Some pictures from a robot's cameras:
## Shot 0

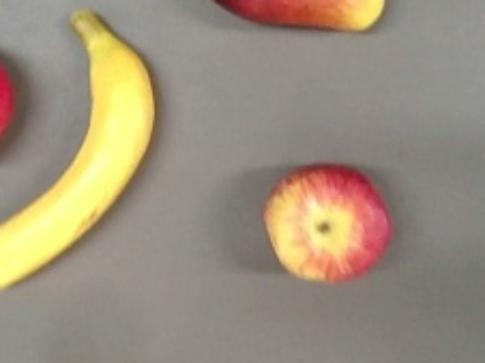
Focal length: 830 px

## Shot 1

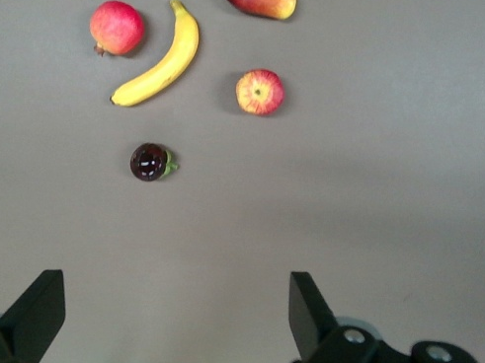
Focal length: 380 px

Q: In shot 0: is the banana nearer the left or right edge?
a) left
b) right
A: a)
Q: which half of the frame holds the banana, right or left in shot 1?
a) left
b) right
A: a)
